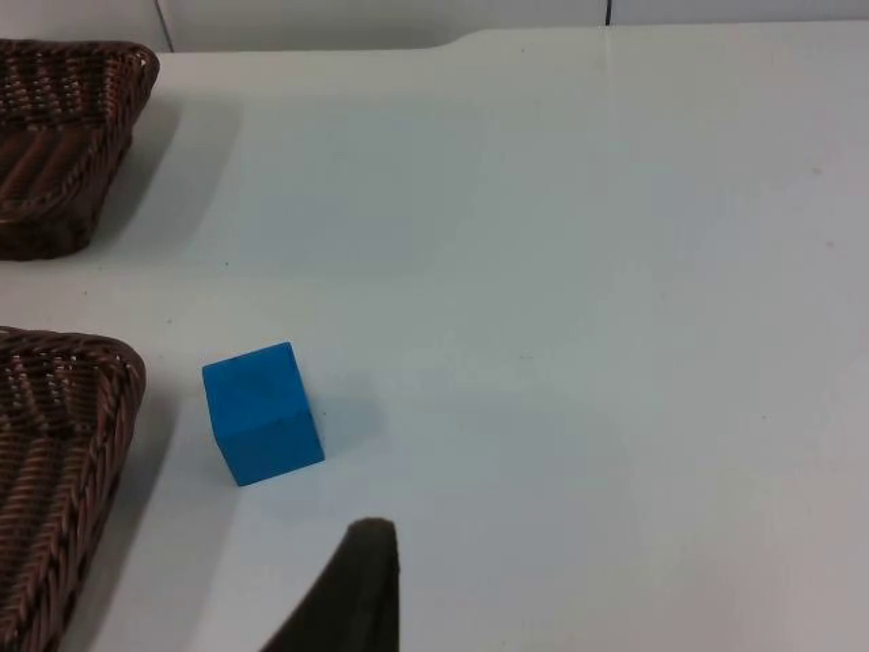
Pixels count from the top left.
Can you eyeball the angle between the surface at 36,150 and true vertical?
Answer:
90 deg.
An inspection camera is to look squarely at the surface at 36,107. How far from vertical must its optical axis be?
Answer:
71 deg.
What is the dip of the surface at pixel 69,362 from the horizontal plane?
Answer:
69 deg.
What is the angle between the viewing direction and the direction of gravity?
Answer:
42 deg.
